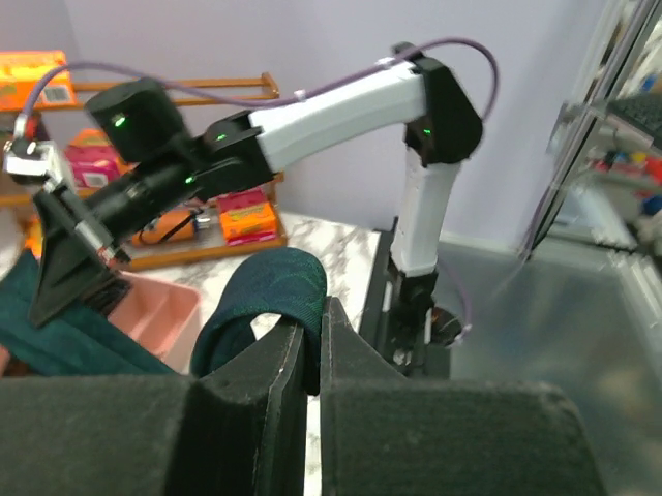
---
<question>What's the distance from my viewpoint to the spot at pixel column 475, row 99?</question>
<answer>791 mm.</answer>
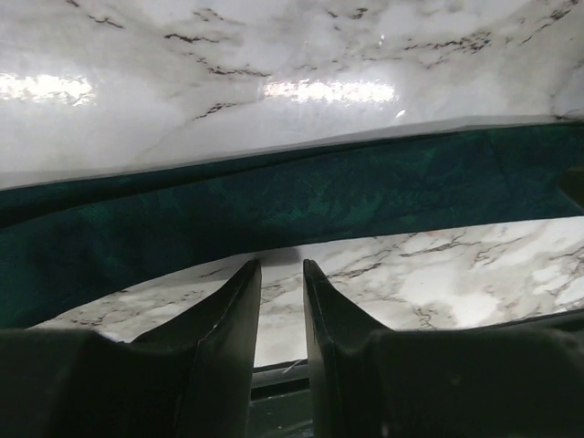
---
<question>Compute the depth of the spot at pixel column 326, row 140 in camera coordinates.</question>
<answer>125 mm.</answer>
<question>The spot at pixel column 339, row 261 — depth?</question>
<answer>164 mm.</answer>
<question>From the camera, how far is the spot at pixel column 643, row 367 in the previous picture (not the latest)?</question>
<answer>705 mm.</answer>
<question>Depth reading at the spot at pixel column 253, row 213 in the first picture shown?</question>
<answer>840 mm.</answer>
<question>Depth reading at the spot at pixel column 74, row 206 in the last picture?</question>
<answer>110 mm.</answer>
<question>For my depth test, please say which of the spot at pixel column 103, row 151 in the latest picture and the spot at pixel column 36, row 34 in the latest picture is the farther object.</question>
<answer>The spot at pixel column 103, row 151 in the latest picture.</answer>
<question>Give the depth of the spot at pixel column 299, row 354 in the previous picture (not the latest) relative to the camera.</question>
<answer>92 mm.</answer>
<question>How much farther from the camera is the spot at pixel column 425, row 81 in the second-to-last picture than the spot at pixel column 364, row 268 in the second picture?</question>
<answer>235 mm.</answer>
